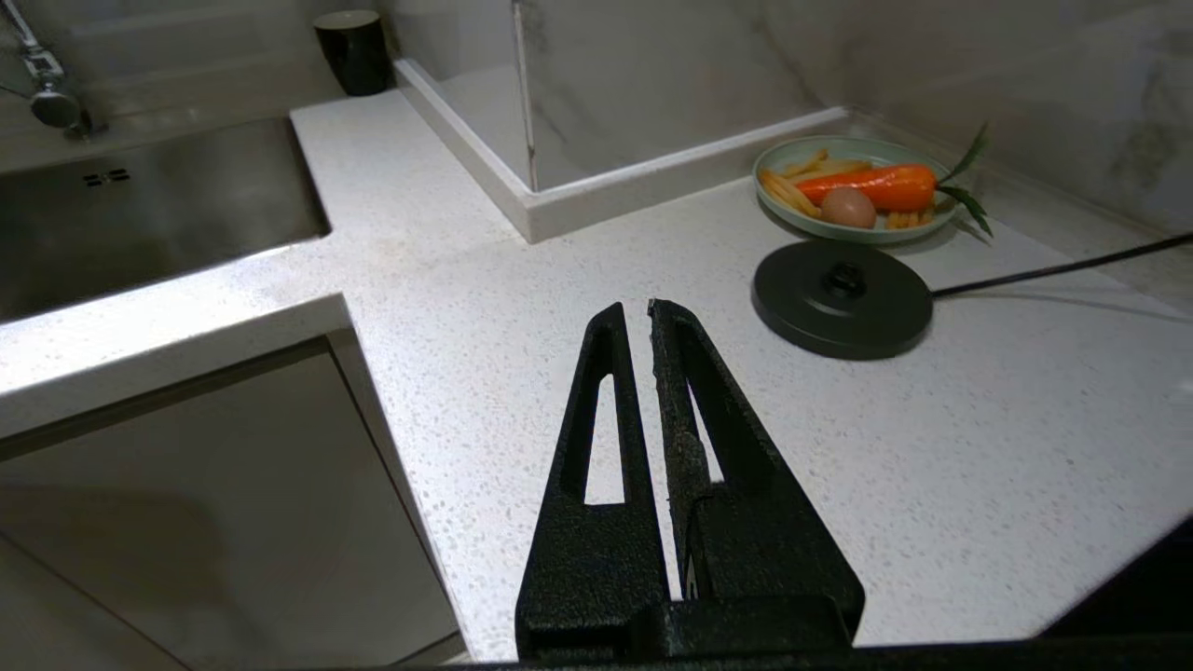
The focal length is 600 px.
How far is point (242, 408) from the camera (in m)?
0.557
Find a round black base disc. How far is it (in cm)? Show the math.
Position in the image: (843, 299)
Edge pixels: (753, 285), (931, 315)
Span in pixels = sqrt((931 - 753)**2 + (315 - 285)**2) = 181 px
Real span ~ 13.3 cm
Depth = focal length * real span / span in pixels = 600 * 13.3 / 181 = 44.1 cm
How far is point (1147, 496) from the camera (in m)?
0.345
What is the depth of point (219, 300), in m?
0.518
